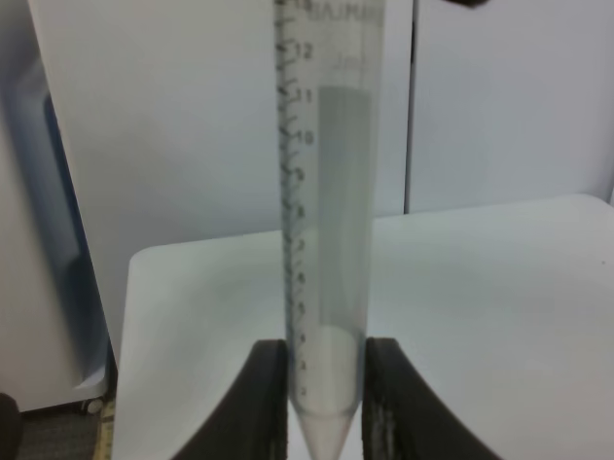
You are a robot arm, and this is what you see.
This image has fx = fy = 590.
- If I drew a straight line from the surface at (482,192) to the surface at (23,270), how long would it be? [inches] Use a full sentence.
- The direct distance between the surface at (482,192) and the surface at (23,270) works out to 27.9in.
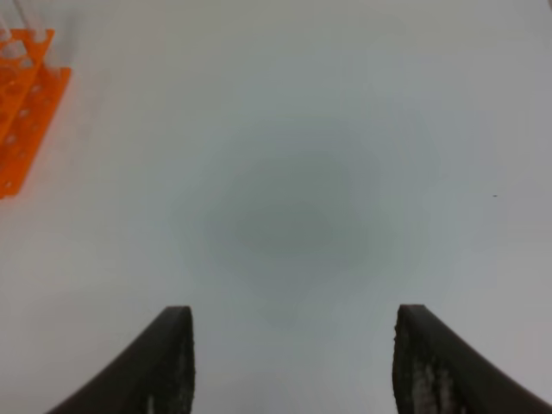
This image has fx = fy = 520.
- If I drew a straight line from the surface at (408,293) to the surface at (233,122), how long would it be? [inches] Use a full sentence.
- The direct distance between the surface at (408,293) and the surface at (233,122) works out to 8.8in.
